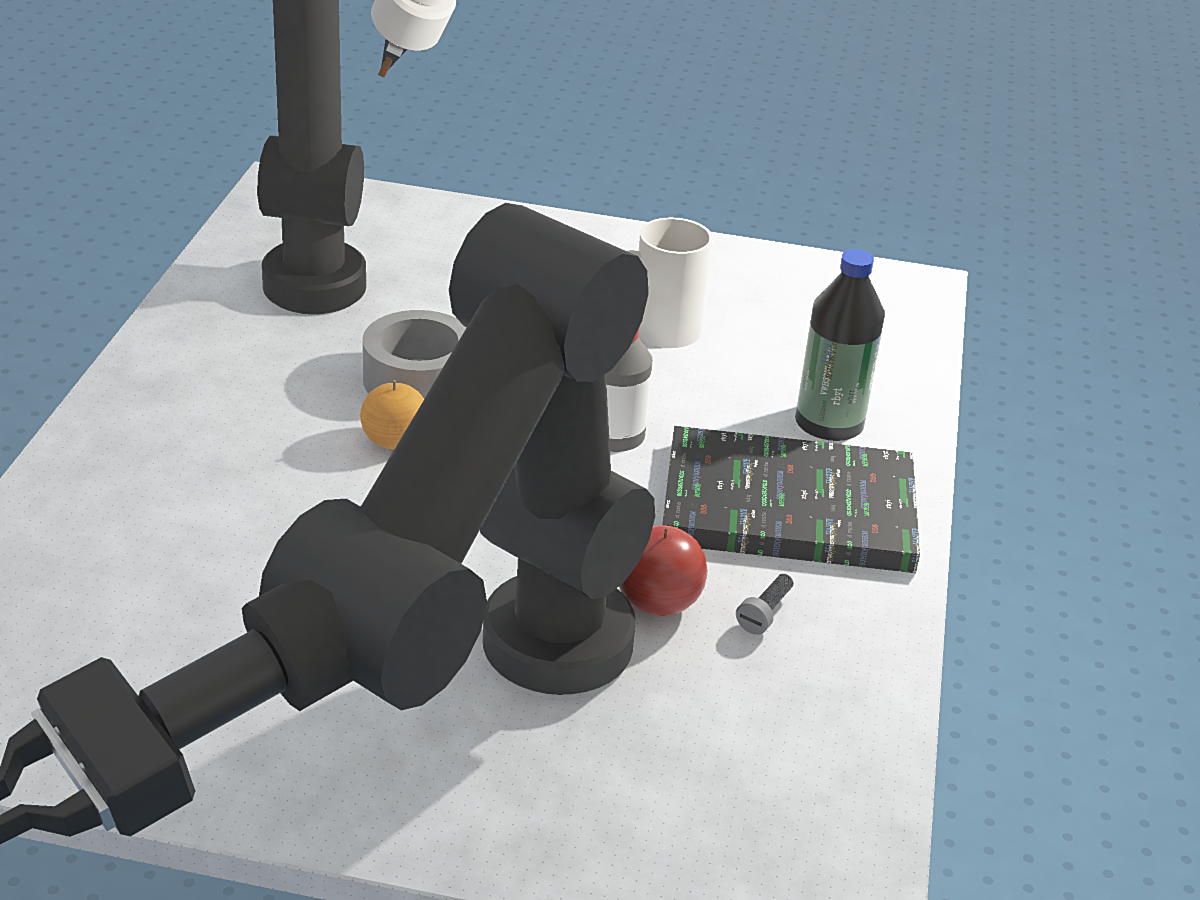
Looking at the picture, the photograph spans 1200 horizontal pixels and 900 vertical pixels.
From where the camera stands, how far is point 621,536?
1.371 metres

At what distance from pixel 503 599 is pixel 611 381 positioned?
0.919 feet

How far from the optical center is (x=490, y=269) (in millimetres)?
1212

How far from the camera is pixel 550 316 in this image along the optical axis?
118.9 centimetres

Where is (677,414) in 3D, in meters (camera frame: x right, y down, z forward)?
(0.076, -0.035, 1.758)

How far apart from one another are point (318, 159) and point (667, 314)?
0.381 meters

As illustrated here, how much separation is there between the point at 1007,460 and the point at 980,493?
4.36 inches

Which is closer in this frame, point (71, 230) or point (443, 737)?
point (443, 737)

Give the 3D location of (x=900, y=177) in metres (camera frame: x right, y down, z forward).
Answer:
(0.616, -0.559, 3.696)

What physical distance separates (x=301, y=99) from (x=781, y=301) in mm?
555

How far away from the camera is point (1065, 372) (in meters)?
3.129

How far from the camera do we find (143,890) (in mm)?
2084

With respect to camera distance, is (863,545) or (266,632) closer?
(266,632)

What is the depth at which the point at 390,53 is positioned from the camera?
2.059m

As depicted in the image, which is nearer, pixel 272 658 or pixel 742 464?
pixel 272 658

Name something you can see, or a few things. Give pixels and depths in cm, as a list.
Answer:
- bolt [762,606]: 148.8 cm
- mug [674,280]: 180.8 cm

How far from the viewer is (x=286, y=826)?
4.262 ft

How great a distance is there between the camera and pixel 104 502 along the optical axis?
158.8cm
